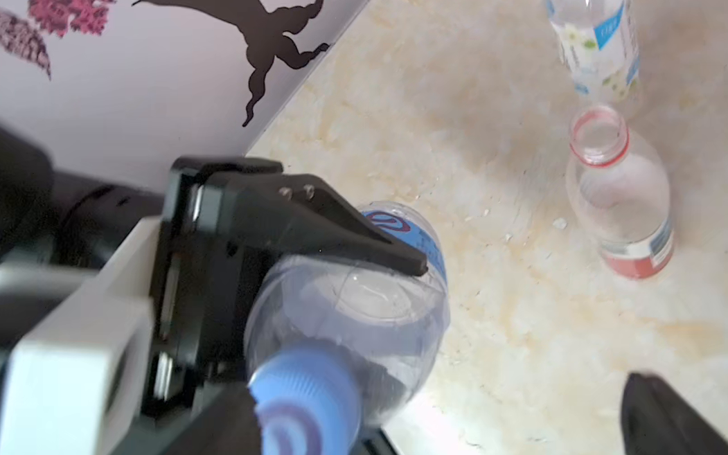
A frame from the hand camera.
How far apart, point to point, are the taller white-green-labelled bottle located at 591,29 and the red-labelled bottle located at 621,202?
Answer: 12.2 cm.
How far apart, point to point, are the spot at pixel 192,47 and the spot at pixel 81,41?
Answer: 12.6 cm.
How far apart, point to point, are the spot at pixel 590,268 and the spot at pixel 127,194?
Answer: 37.1 cm.
How far apart, point to point, are the spot at pixel 88,288 and the spot at pixel 620,230?
Answer: 27.5 cm.
